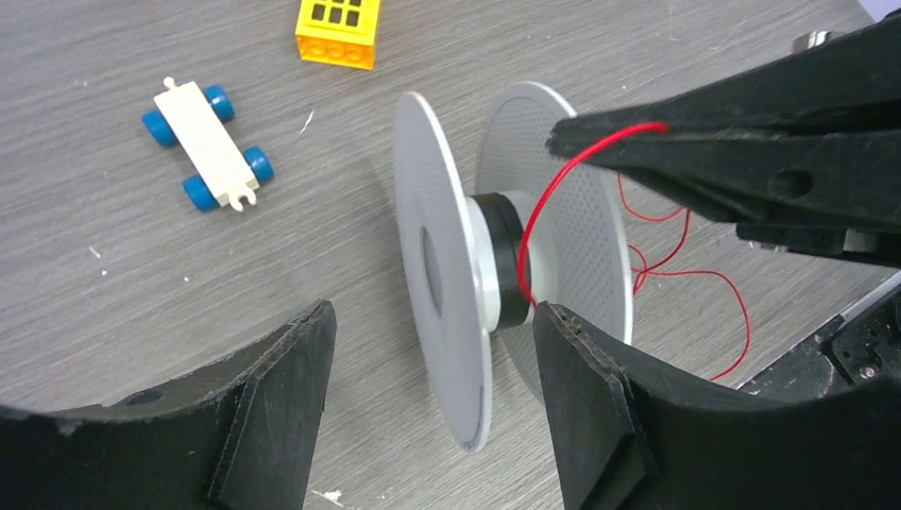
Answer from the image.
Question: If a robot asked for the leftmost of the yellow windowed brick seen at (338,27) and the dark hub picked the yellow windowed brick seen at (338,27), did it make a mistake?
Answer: No

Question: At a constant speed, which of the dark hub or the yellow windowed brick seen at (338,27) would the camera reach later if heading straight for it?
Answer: The yellow windowed brick

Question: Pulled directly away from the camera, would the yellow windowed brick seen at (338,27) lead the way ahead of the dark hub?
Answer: Yes

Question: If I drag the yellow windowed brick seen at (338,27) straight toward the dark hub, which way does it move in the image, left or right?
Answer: Right

